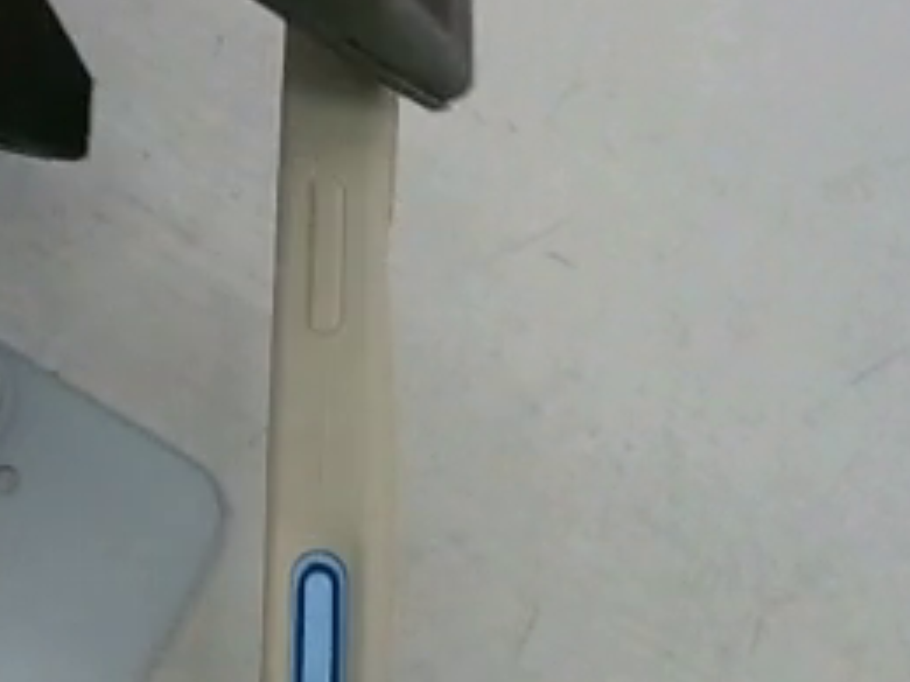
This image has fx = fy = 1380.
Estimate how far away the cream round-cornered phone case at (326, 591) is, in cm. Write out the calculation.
Physical size ~ 1.1 cm
Edge pixels: (263, 590), (389, 593)
Apparent size = sqrt((389 - 263)**2 + (593 - 590)**2) = 126 px
Distance = focal length * physical size / apparent size = 1380 * 1.1 / 126 = 12.0 cm
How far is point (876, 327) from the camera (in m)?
0.30
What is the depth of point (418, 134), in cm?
27.9
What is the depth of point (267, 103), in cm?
27.3
